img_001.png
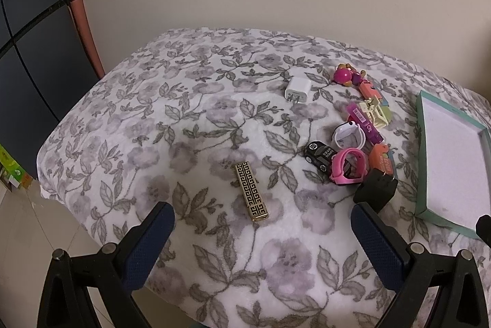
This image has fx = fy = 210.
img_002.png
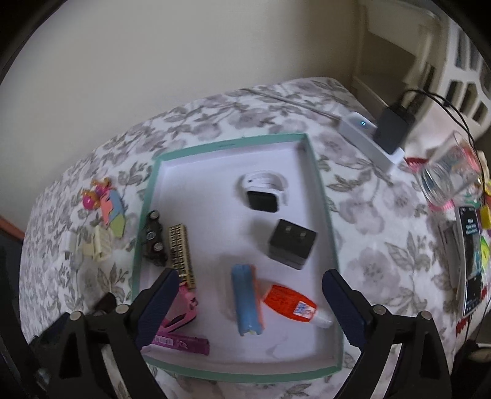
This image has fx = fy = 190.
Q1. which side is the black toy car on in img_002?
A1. Left

